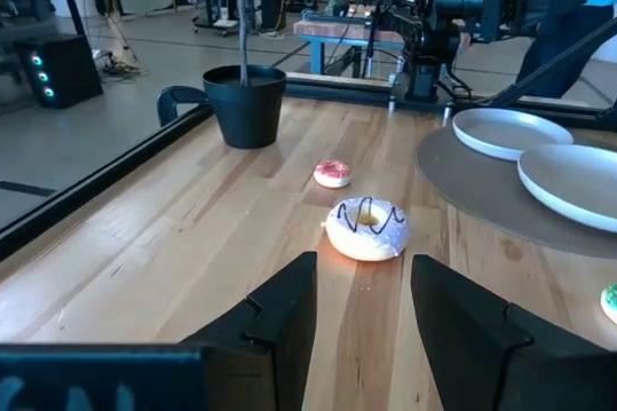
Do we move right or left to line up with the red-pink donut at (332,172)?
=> left
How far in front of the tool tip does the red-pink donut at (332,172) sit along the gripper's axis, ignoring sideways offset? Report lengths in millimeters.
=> 385 millimeters
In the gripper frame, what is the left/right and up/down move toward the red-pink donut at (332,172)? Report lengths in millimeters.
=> left: 21 millimeters and down: 68 millimeters
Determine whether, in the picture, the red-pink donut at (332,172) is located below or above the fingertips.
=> above
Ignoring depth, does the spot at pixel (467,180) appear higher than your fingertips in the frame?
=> yes
